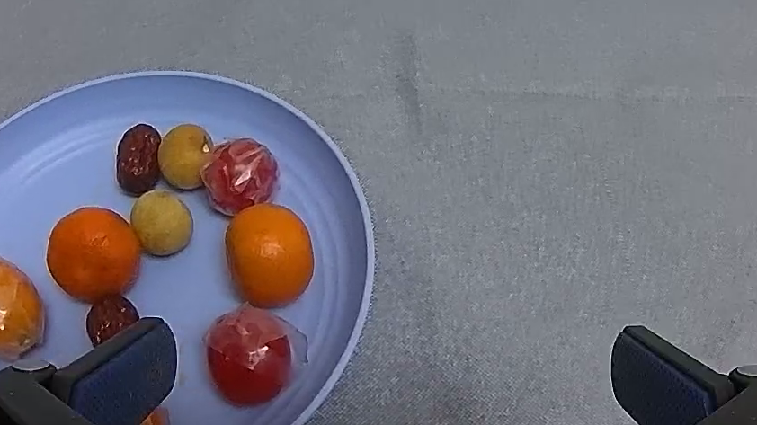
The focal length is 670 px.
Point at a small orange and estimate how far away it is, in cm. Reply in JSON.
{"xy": [267, 243], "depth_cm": 23.8}
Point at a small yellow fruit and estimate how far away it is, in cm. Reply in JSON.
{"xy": [163, 222], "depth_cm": 25.2}
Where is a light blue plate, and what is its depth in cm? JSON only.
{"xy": [48, 162], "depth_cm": 28.8}
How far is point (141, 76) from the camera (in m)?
0.299
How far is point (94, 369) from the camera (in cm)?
10.0
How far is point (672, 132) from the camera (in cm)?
32.3
